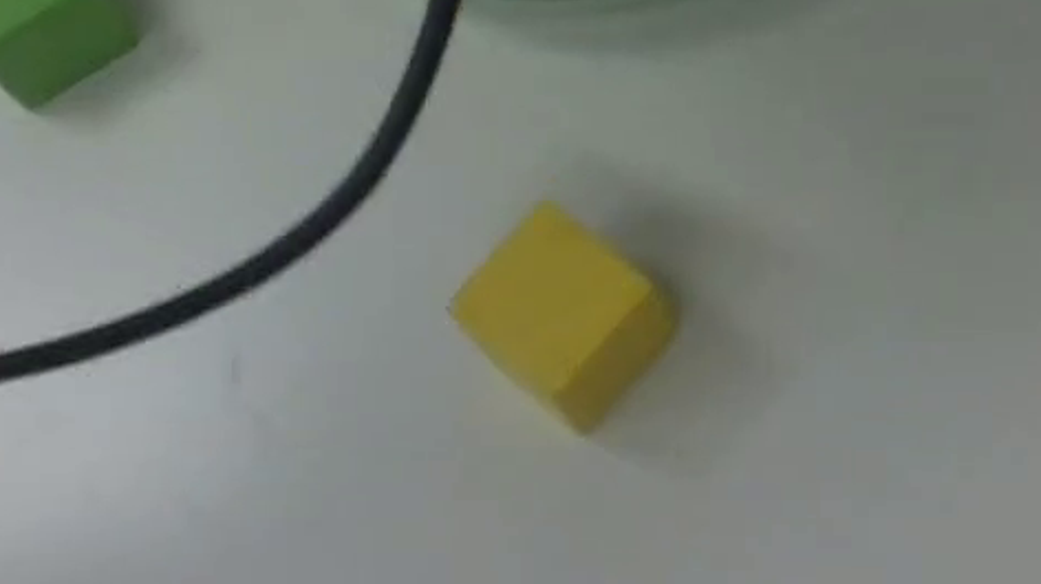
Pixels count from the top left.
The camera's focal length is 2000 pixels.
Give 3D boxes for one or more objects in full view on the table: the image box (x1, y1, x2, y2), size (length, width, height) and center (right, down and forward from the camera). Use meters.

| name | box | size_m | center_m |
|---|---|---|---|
| yellow cube | [452, 205, 675, 432] | [0.038, 0.036, 0.036] | [0.011, 0.008, 0.470] |

